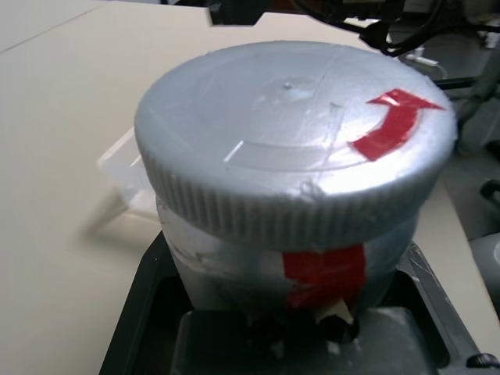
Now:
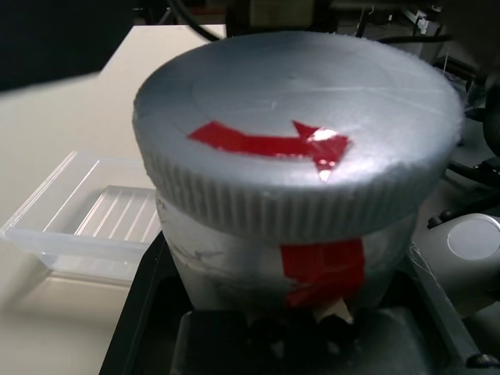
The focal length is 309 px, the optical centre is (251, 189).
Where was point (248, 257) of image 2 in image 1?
on the gripper
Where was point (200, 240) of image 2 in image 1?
on the gripper
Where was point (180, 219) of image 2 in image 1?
on the gripper
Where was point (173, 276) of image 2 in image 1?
on the gripper
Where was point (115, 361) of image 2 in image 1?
on the gripper
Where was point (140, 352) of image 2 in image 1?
on the gripper
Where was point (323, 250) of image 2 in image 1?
on the gripper
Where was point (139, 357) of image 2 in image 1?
on the gripper
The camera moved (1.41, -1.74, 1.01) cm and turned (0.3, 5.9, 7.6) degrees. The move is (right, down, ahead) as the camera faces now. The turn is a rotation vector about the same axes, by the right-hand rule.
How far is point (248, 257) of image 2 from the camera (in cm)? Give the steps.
Same point in image 1: it moves with the camera, so can't triangulate
Depth: about 5.7 cm
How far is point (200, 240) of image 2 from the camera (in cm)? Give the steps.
Same point in image 1: it moves with the camera, so can't triangulate
Depth: about 5.9 cm
